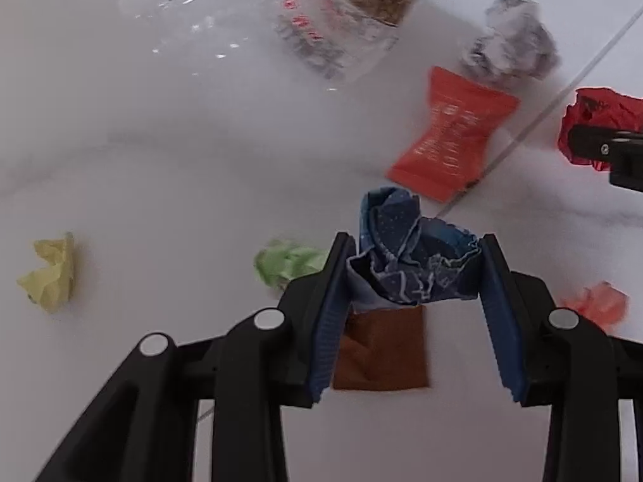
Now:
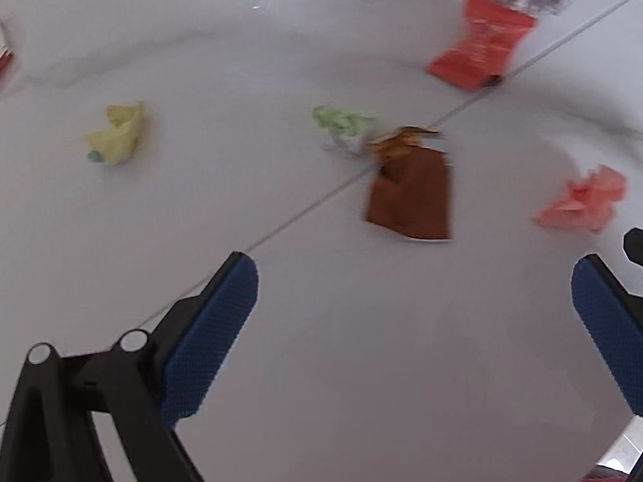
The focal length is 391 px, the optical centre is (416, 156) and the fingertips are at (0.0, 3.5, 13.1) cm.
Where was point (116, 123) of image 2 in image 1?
[49, 260]
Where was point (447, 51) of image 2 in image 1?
[411, 151]
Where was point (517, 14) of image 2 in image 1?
[494, 95]
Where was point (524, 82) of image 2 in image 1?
[504, 178]
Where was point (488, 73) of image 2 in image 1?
[463, 180]
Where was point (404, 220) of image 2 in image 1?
[376, 374]
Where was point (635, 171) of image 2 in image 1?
[635, 275]
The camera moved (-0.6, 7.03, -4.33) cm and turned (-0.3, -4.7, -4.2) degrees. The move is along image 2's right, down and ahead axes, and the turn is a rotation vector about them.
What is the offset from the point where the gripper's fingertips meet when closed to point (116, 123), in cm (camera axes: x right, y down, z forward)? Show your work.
Match in image 1: (49, 260)
Lens distortion: too large to triangulate
Depth by eye ≈ 21.1 cm
Right of the camera ≈ -20.7 cm
Down from the camera ≈ -2.3 cm
From the fingertips = (right, down, depth) − fingertips = (-20.7, -2.3, 21.1) − (0.0, 3.5, 13.1) = (-20.7, -5.8, 8.0) cm
Would closing now pinch that exact spot? no
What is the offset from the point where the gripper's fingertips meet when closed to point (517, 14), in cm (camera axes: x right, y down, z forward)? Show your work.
Match in image 1: (494, 95)
Lens distortion: too large to triangulate
Depth by eye ≈ 25.9 cm
Right of the camera ≈ 7.2 cm
Down from the camera ≈ -10.1 cm
From the fingertips = (right, down, depth) − fingertips = (7.2, -10.1, 25.9) − (0.0, 3.5, 13.1) = (7.2, -13.6, 12.8) cm
Would closing now pinch that exact spot? no
